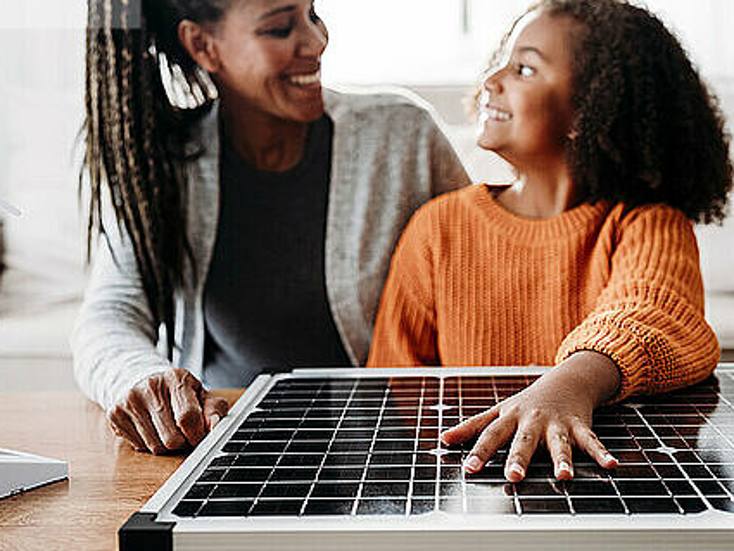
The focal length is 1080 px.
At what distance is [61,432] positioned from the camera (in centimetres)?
92

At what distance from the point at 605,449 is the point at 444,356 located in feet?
1.92

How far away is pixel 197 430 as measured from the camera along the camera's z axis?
0.80m

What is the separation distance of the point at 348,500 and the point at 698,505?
188 mm

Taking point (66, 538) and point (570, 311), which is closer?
point (66, 538)

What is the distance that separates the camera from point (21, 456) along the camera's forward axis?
746 millimetres

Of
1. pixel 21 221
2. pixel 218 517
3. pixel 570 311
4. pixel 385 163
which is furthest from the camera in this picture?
pixel 21 221

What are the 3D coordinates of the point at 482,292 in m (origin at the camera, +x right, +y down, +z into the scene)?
(0.13, 0.02, 1.23)

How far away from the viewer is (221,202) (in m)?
1.39

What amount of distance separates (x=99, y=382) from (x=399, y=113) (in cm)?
63

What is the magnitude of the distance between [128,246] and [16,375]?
0.57 meters

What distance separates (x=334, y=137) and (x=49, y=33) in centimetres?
116

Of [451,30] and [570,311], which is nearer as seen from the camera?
[570,311]

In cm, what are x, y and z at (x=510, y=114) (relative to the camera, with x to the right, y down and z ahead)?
(17, -19, 124)

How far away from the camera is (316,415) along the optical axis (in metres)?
0.82

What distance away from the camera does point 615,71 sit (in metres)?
1.22

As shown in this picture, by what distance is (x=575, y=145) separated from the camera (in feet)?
4.00

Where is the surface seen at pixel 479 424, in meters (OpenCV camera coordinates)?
(0.08, 0.10, 0.73)

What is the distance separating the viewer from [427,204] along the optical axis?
1.34 meters

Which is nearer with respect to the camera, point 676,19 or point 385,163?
point 385,163

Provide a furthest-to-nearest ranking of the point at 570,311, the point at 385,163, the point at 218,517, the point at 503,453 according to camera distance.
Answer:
the point at 385,163, the point at 570,311, the point at 503,453, the point at 218,517

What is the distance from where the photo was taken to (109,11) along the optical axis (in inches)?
53.2

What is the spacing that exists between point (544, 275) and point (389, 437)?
0.51 m
